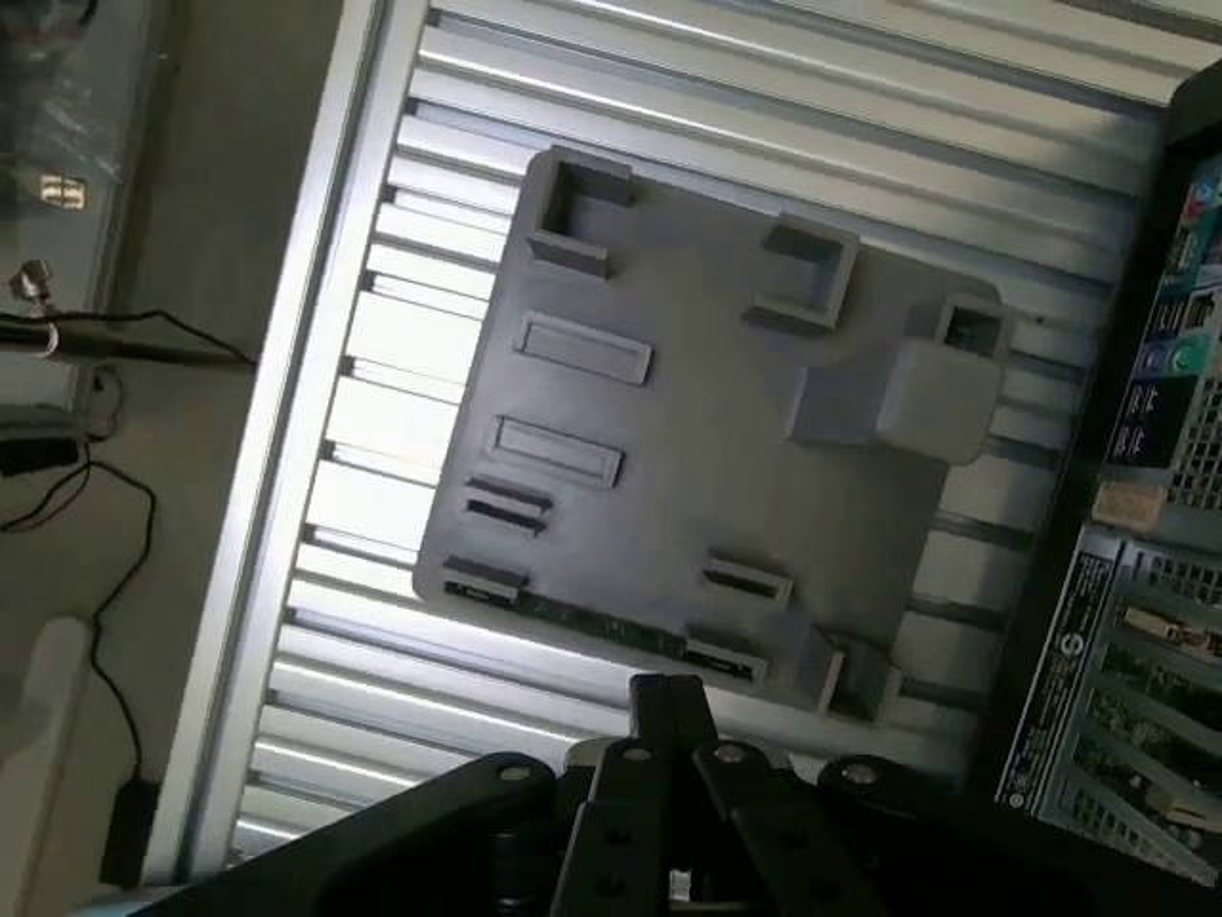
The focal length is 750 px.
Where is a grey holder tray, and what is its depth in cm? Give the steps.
Position in the image: (646, 495)
Opposite edges: (471, 371), (936, 504)
Size in pixels = √((936 - 471)² + (504 - 371)²) = 484 px
True size ≈ 21.6 cm
Depth = focal length × true size / size in pixels = 750 × 21.6 / 484 = 33.5 cm
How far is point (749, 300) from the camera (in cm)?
32.7
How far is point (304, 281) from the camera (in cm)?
33.8
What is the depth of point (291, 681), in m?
0.349
